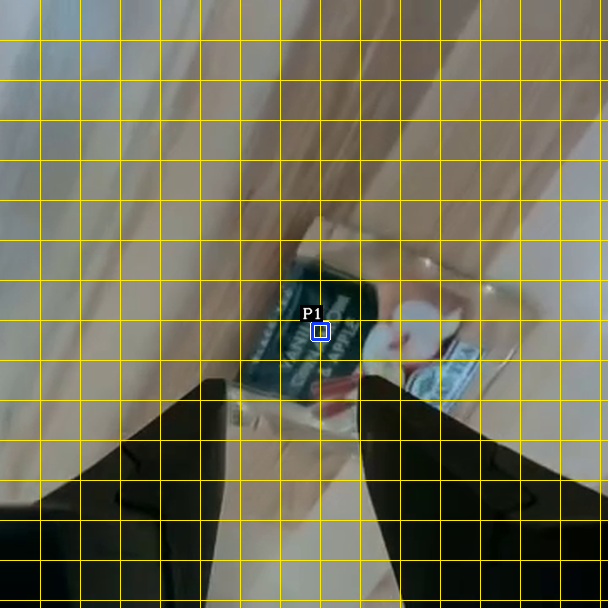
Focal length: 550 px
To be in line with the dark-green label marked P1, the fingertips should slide 0.010 metres right.
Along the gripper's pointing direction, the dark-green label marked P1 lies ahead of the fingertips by 0.046 metres.
